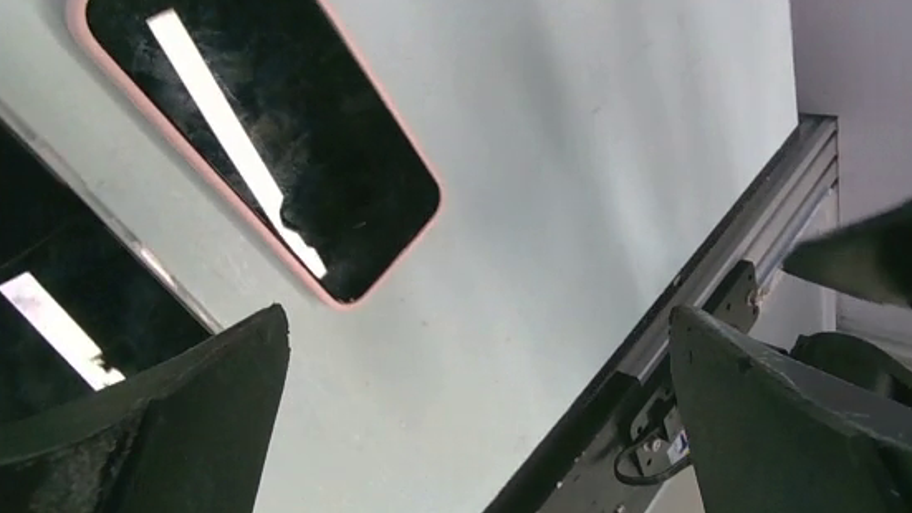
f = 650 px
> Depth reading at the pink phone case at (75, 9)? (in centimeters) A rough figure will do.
19 centimeters
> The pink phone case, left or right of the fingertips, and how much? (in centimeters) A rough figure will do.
left 12 centimeters
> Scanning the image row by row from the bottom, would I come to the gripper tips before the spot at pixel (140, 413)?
no
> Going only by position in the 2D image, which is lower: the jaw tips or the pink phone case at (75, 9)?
the jaw tips
